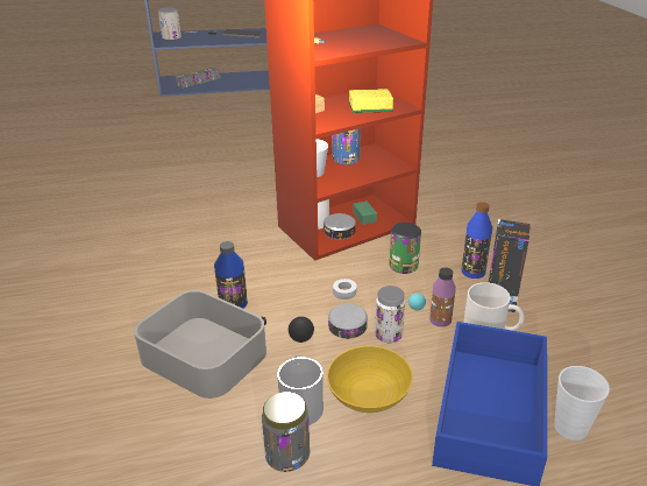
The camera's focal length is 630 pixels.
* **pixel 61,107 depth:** 247 cm
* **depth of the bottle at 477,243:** 147 cm
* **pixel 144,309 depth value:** 145 cm
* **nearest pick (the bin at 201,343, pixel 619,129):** the bin at 201,343
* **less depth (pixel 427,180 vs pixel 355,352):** pixel 355,352
